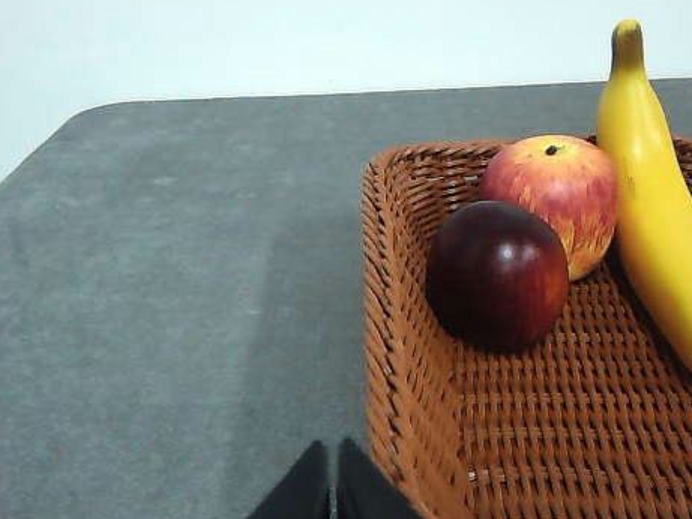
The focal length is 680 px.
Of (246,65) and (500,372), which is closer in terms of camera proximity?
(500,372)

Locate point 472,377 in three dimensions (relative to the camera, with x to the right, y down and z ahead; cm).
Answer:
(5.6, 5.3, 30.2)

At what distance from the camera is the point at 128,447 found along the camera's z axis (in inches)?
11.15

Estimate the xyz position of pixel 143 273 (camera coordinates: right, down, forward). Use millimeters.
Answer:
(-122, 9, 409)

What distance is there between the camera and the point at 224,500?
25.8 cm

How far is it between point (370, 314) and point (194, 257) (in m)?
0.193

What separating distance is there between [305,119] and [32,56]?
0.936 ft

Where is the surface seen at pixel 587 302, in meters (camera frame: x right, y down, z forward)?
(0.123, 0.022, 0.350)

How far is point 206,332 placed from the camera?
13.94 inches

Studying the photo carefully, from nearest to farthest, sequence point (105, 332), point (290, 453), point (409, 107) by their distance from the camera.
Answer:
point (290, 453), point (105, 332), point (409, 107)

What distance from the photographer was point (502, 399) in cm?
29.0

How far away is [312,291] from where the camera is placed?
38.4 centimetres

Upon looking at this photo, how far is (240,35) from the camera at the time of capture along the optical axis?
68.3 cm

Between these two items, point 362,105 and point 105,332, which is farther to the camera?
point 362,105

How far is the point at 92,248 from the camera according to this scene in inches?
17.25

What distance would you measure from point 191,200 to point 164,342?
0.176m

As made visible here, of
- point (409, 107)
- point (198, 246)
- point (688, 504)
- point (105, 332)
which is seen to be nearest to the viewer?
point (688, 504)

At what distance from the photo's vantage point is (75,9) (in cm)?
67.2

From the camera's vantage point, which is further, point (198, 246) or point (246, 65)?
point (246, 65)

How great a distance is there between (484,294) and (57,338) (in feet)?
0.722

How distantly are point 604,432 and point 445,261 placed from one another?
0.316ft

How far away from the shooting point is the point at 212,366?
32.9 centimetres

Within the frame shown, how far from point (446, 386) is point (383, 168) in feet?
0.454
